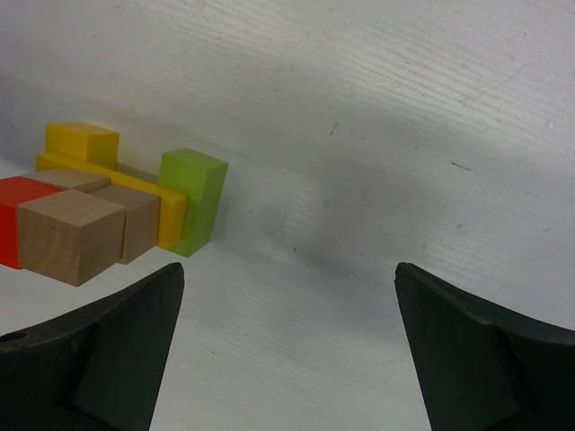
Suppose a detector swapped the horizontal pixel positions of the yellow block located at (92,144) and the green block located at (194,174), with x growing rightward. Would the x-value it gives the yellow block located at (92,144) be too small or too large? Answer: Too large.
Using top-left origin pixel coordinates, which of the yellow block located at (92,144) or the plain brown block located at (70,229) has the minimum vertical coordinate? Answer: The yellow block.
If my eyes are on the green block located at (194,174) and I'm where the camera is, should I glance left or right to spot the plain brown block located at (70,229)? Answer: Left.
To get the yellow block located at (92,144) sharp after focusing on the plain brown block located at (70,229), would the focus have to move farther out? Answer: Yes.
